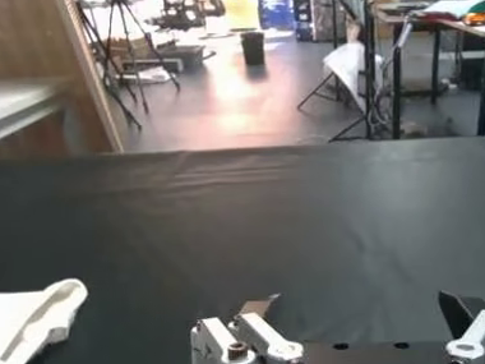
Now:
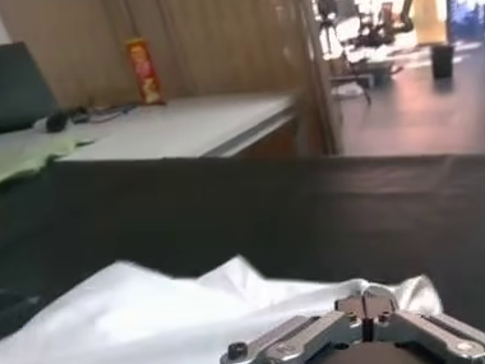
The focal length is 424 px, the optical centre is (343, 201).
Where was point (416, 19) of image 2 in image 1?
[228, 3]
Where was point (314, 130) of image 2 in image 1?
[87, 123]
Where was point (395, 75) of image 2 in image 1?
[206, 60]
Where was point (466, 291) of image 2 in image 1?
[150, 269]
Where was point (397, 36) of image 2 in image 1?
[208, 19]
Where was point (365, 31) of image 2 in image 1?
[171, 11]
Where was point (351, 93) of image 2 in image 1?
[158, 78]
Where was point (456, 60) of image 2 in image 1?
[268, 47]
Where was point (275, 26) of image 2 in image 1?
[28, 4]
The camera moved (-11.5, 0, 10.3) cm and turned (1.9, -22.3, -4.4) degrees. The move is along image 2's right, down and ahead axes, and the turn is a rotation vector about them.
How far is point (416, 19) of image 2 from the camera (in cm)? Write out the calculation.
Same point in image 1: (228, 3)
Lens distortion: small
Without the rotation = (228, 3) rotated by (-1.9, 22.3, 4.4) degrees = (411, 22)
Disparity in x = 411 - 416 = -5 px, too small to triangulate
Depth: about 574.9 cm
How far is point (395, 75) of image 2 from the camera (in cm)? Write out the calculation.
Same point in image 1: (206, 60)
Lens distortion: small
Without the rotation = (206, 60) rotated by (-1.9, 22.3, 4.4) degrees = (386, 78)
Disparity in x = 386 - 395 = -9 px, too small to triangulate
Depth: about 553.6 cm
